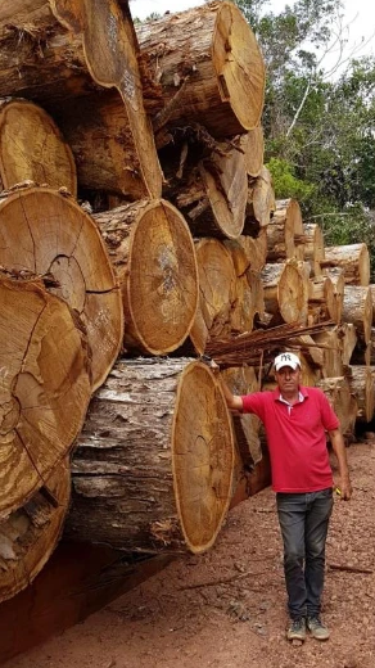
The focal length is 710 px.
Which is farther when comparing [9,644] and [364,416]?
[364,416]

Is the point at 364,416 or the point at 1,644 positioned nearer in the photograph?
the point at 1,644

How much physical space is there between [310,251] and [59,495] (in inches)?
213

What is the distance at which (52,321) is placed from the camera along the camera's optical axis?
2298 mm

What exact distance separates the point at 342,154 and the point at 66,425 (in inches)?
795

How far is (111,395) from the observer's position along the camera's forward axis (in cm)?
316

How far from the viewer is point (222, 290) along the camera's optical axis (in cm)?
498

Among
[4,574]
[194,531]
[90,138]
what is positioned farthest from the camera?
[90,138]

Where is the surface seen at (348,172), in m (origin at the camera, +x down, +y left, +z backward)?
(-4.94, -4.94, -21.51)

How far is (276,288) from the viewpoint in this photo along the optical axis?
5906mm

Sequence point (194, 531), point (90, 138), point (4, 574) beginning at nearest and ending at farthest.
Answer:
point (4, 574) < point (194, 531) < point (90, 138)

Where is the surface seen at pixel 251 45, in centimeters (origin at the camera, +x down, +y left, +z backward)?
(-195, -43, -477)

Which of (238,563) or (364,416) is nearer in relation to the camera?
(238,563)

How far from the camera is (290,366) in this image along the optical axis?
361cm

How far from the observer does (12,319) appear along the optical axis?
7.08 feet

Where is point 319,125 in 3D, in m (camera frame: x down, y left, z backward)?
(-6.13, -3.87, -20.63)

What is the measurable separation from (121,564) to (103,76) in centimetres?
254

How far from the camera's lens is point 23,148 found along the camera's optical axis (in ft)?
11.4

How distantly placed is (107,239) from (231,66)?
5.77 ft

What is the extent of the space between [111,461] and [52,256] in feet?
2.95

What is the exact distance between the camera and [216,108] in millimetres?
4267

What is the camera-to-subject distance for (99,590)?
3658 mm

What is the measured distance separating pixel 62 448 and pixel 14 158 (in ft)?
5.27
